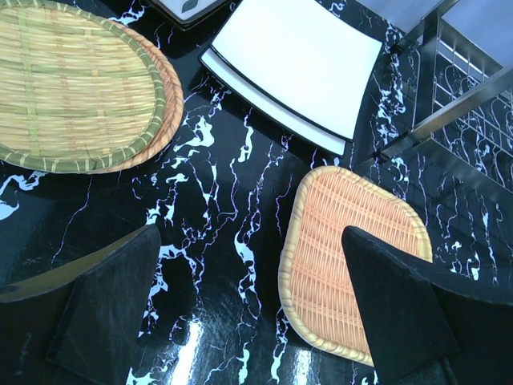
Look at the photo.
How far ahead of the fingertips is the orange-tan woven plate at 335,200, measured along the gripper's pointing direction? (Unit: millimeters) About 150 mm.
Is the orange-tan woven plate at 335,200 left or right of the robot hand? Right.
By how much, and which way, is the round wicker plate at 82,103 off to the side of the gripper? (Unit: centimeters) 16.4 cm left.
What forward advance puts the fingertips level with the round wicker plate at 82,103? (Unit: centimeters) About 17.1 cm.
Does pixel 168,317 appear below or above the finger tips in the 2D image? Below.
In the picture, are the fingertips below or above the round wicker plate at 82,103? Below.
